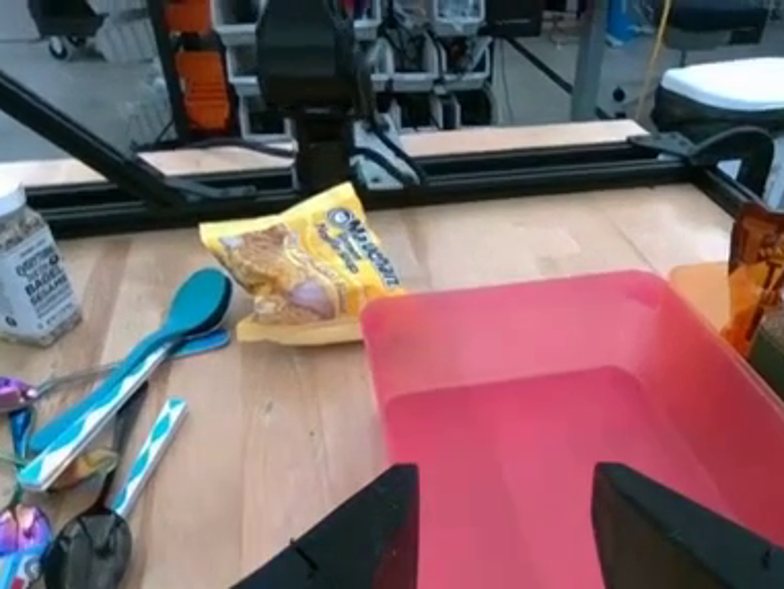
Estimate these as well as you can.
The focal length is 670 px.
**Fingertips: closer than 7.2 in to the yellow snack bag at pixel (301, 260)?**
No.

